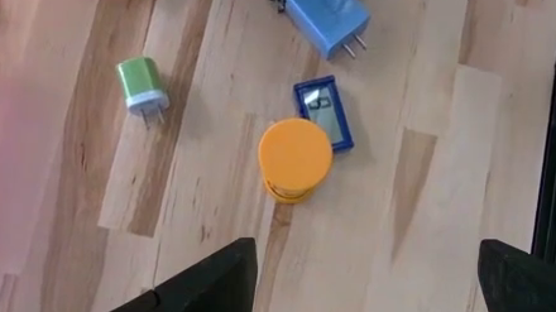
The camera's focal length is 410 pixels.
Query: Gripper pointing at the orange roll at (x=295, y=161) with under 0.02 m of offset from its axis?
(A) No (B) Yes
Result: (A) No
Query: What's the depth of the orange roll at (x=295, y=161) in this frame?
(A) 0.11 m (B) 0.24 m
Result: (B) 0.24 m
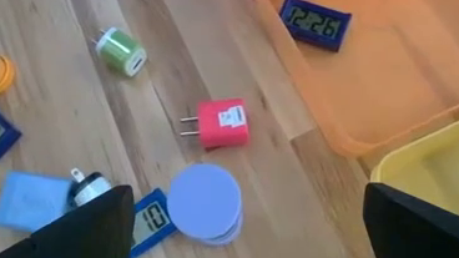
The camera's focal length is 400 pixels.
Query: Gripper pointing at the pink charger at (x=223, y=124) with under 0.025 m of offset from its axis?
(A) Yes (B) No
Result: (B) No
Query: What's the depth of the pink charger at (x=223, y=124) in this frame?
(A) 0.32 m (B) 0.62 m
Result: (A) 0.32 m
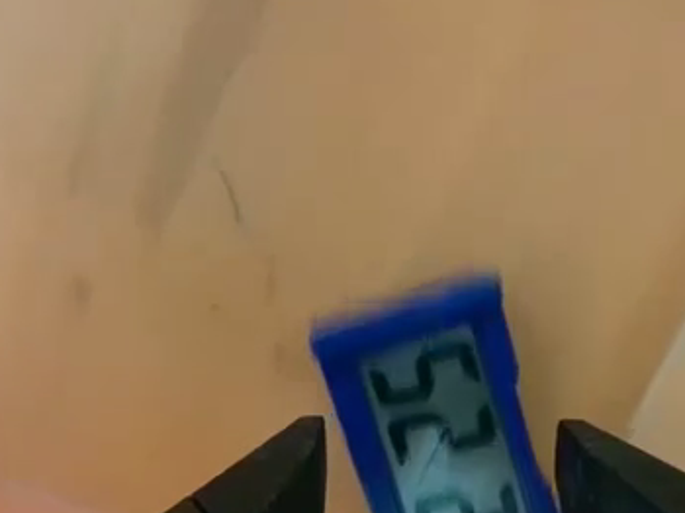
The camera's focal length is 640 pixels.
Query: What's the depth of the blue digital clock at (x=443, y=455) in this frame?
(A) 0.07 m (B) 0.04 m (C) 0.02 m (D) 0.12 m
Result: (D) 0.12 m
